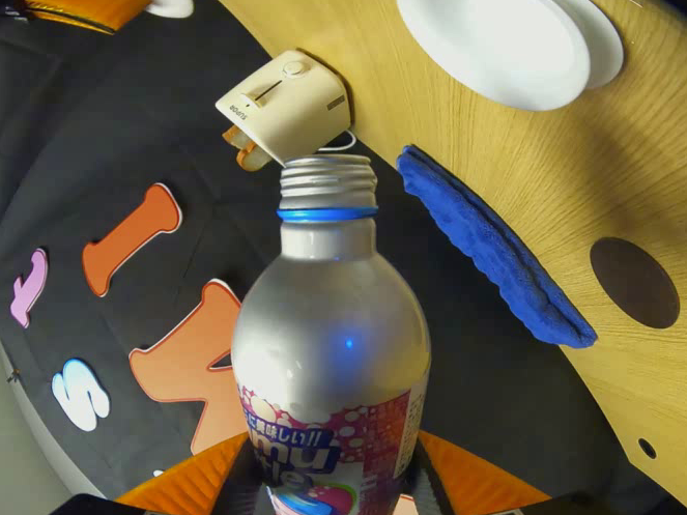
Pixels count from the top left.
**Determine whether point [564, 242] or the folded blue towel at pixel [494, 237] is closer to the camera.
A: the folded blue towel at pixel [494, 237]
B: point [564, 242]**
B: point [564, 242]

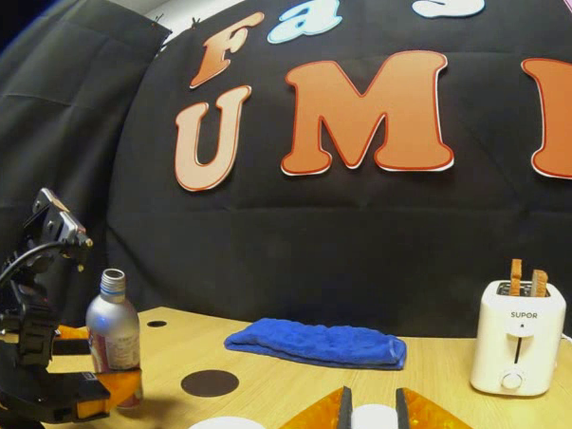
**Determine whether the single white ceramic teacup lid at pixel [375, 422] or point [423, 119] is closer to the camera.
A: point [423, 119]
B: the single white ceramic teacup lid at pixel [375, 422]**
B: the single white ceramic teacup lid at pixel [375, 422]

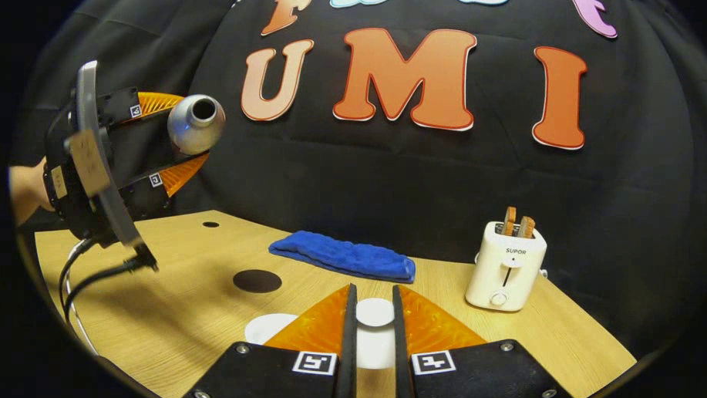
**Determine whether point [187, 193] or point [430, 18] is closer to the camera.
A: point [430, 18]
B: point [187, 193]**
A: point [430, 18]

